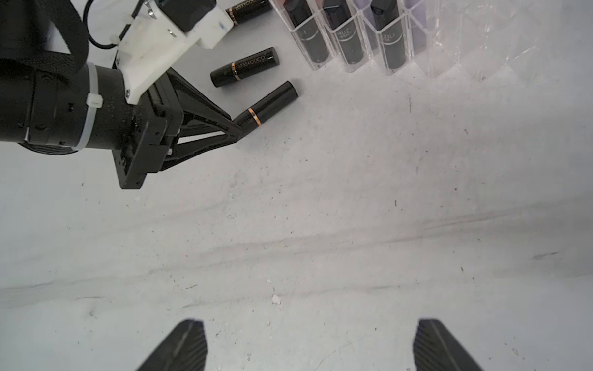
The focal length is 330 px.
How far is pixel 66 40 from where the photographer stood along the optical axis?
18.4 cm

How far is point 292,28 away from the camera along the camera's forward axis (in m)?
0.31

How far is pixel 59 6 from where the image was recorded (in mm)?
170

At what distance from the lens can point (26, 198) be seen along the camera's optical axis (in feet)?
1.54

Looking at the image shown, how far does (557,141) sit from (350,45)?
7.19 inches

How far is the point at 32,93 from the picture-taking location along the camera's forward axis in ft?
0.64

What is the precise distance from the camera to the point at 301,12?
11.04 inches

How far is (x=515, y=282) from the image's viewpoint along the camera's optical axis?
0.774ft

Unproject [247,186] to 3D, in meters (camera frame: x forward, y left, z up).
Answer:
(0.339, 0.049, 0.001)

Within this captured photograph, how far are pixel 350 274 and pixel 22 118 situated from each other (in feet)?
0.81

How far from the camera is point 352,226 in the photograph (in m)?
0.29

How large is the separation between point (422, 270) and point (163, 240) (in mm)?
258

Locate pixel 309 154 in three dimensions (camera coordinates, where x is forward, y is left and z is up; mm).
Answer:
(322, -12, 30)

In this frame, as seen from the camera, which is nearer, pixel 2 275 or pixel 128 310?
pixel 128 310

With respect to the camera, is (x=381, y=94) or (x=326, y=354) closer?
(x=326, y=354)

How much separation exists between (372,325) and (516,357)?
0.314 ft

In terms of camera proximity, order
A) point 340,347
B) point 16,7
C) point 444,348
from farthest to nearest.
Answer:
1. point 340,347
2. point 16,7
3. point 444,348

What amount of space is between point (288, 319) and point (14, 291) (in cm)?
36.0

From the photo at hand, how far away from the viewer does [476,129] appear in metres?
0.27

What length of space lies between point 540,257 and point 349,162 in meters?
0.16

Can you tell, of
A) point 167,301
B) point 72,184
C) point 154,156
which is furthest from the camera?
point 72,184

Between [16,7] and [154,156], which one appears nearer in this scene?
[16,7]

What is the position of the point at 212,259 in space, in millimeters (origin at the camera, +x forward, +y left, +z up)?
(333, 81, -65)
